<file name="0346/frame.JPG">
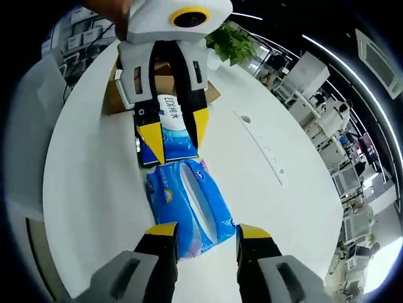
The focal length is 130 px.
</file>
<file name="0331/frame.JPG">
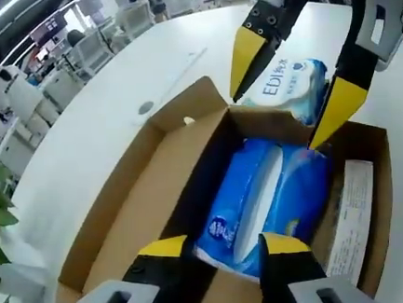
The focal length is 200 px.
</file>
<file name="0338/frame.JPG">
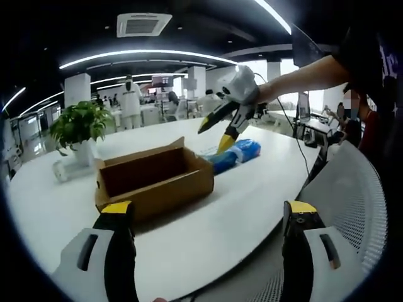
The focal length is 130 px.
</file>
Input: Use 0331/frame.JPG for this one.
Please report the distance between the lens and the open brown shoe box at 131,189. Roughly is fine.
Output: That's 0.27 meters.
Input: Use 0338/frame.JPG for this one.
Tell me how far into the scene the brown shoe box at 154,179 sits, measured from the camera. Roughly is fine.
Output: Estimated at 0.39 meters.
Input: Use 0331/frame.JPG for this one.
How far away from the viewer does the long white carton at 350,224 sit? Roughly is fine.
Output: Somewhere near 0.11 meters.
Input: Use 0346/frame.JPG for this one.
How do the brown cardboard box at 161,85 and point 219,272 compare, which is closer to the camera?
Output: Looks like point 219,272.
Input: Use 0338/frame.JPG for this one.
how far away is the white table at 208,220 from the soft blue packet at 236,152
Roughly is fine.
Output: Straight line: 0.30 meters.
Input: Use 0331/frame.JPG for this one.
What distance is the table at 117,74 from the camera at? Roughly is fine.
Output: It's about 0.65 meters away.
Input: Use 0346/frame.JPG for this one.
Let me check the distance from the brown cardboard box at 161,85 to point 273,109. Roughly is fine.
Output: Straight line: 0.61 meters.
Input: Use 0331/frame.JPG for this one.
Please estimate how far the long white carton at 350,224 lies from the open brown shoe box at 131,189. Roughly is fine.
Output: My estimate is 0.27 meters.
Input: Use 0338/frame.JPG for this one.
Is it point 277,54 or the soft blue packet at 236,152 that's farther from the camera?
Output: Farther: point 277,54
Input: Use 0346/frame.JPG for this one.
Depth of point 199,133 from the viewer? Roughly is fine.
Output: That's 0.15 meters.
